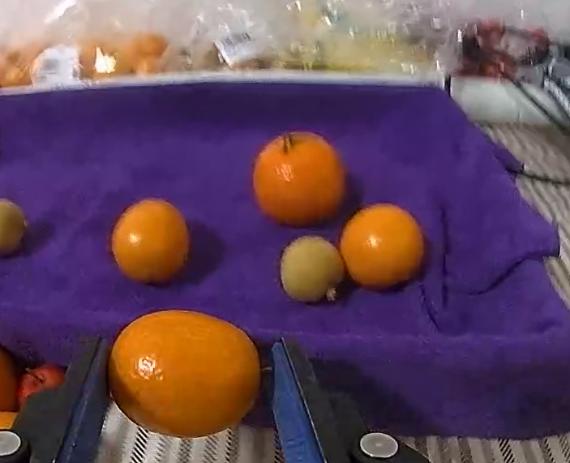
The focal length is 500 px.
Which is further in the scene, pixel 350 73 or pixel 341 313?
pixel 350 73

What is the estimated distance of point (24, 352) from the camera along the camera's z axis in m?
0.154

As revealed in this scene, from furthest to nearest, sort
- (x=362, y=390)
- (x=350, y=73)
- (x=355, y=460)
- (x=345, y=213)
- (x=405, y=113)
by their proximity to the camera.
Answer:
(x=350, y=73)
(x=405, y=113)
(x=345, y=213)
(x=362, y=390)
(x=355, y=460)

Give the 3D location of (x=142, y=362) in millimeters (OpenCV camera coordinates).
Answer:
(-31, 29, 105)

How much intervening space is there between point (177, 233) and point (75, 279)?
0.179ft

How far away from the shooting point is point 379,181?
0.267m

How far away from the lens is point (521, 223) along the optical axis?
0.600 feet

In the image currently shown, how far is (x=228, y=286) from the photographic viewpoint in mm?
209

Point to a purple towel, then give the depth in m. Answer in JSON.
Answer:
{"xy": [423, 369], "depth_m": 0.145}

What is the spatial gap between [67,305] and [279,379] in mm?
128

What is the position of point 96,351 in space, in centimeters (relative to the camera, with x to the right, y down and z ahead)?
(-4.2, 2.7, 10.5)

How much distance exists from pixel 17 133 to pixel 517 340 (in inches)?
12.74

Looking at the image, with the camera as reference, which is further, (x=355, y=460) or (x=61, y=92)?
(x=61, y=92)

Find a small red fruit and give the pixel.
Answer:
(40, 381)

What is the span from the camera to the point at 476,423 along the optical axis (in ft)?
0.501

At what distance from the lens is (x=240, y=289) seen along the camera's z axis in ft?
0.682

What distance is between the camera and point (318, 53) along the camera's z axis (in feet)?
1.115

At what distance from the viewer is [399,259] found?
0.191m

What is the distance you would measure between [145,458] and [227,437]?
0.028 metres
